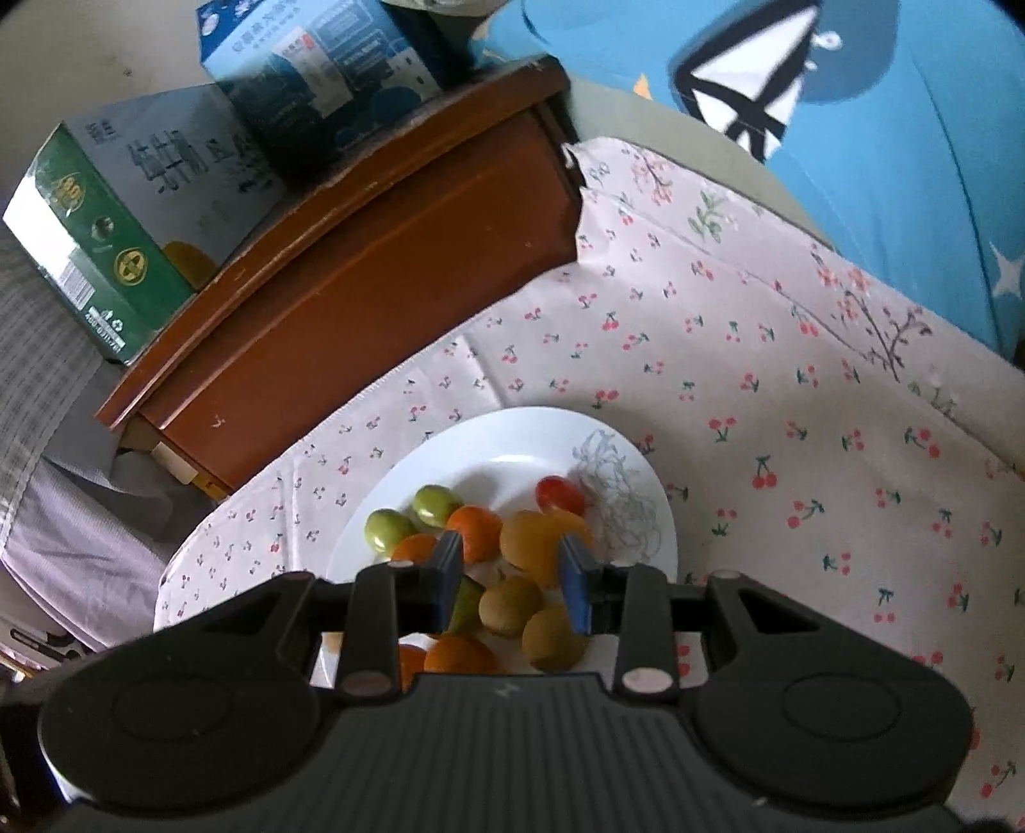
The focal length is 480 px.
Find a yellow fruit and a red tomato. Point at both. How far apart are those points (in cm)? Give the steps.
Yellow fruit: pixel (532, 538), depth ≈ 21.1 cm
Red tomato: pixel (559, 493), depth ≈ 22.3 cm
Difference across the image ≈ 2.3 cm
Depth difference = 22.3 - 21.1 = 1.2 cm
Straight-line distance = √(difference across the image² + depth difference²) = √(2.3² + 1.2²) = 2.6 cm
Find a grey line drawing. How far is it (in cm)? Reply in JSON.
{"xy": [615, 506], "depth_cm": 21.7}
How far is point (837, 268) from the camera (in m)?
0.142
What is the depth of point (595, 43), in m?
0.196
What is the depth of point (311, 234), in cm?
29.5
